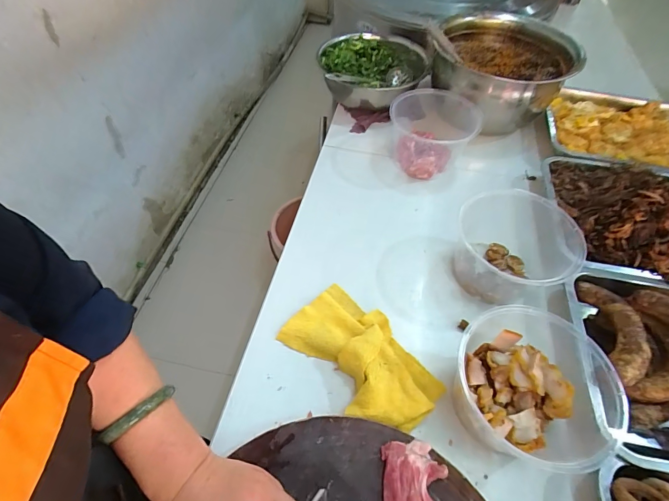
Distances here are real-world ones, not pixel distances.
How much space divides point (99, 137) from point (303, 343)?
40.34 inches

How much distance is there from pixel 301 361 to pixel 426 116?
2.061 feet

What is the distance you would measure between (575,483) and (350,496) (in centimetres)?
25.7

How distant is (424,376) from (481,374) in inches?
2.91

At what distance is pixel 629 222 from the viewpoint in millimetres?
568

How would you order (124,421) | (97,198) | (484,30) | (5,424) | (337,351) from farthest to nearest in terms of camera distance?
(97,198)
(484,30)
(337,351)
(124,421)
(5,424)

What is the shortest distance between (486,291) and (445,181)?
0.280 m

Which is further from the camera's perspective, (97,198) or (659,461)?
(97,198)

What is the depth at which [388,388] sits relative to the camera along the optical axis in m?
0.440

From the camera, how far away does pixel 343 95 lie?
85.7 cm

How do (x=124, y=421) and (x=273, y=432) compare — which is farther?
(x=273, y=432)

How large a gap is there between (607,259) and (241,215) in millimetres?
1442

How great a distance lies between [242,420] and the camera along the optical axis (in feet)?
1.454

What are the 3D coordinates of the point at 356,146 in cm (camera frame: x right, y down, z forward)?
(4.8, -23.2, 79.4)

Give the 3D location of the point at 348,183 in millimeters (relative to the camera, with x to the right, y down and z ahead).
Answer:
(28, -136, 720)

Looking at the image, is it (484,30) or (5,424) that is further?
(484,30)

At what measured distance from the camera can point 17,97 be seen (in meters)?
0.819

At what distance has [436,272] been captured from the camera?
1.909 ft

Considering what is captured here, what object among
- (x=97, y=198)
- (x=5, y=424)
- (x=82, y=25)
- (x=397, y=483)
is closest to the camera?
(x=5, y=424)

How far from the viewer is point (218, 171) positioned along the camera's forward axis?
1.879 metres

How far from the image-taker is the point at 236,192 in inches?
68.17

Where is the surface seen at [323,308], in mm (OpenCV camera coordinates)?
(-16, 85, 525)

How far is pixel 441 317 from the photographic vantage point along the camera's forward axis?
1.760ft
